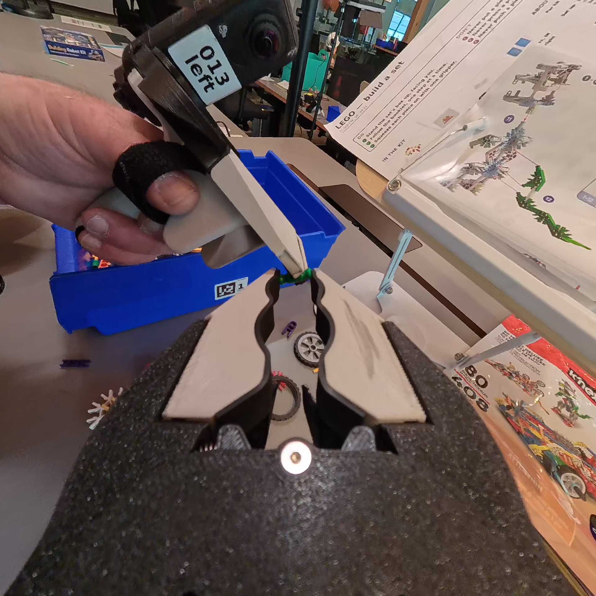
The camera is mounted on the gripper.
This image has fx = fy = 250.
Check whether the distance from the camera to the surface at (407,169) exceeds 50 cm.
Answer: no
Give the 3D distance separating the surface at (45,395) and the surface at (28,298). No need to be exact.
Answer: about 12 cm
How far is the surface at (28,298) from where the picture was taken? No need to be exact.
Answer: about 27 cm
